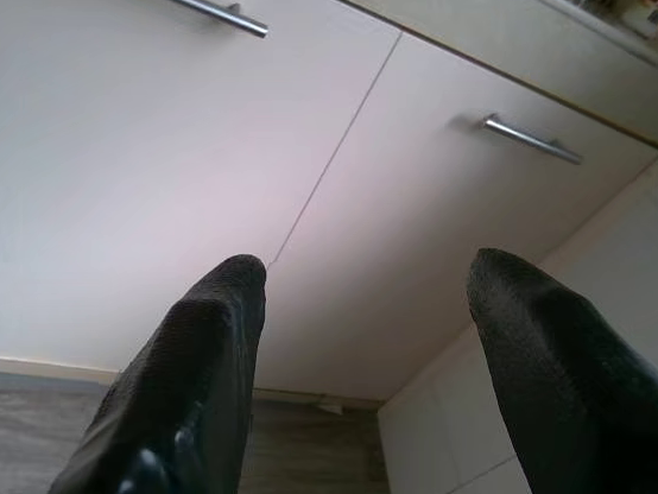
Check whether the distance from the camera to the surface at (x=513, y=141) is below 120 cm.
Yes.
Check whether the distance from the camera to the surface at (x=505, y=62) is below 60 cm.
Yes.
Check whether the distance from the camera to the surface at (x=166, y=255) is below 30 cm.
No.
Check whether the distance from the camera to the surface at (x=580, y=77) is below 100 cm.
Yes.
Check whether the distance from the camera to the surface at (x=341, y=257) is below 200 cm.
Yes.
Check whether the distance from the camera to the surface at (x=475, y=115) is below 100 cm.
Yes.
